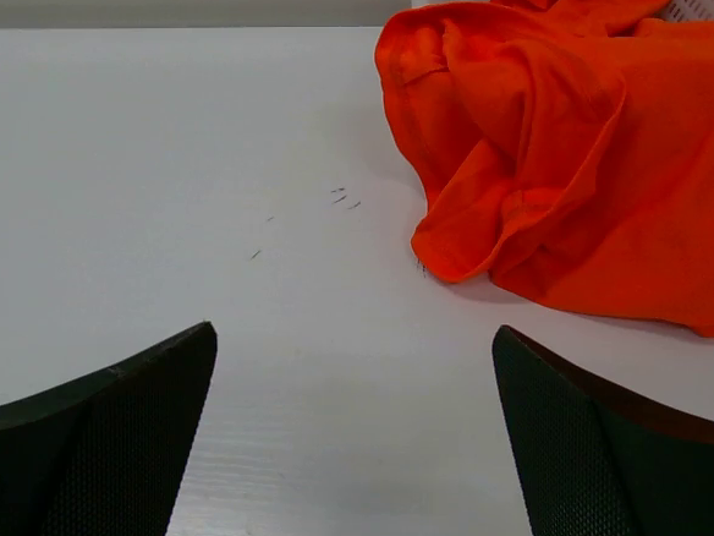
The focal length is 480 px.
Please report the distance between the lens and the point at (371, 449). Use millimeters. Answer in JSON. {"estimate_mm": 252}
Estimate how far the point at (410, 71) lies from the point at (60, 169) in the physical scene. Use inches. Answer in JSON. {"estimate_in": 12.0}
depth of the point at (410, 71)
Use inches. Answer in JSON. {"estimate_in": 12.0}
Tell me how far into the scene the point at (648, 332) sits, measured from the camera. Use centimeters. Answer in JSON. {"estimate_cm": 28.6}
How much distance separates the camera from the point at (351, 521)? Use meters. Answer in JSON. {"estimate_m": 0.231}
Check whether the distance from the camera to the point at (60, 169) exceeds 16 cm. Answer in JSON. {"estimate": true}
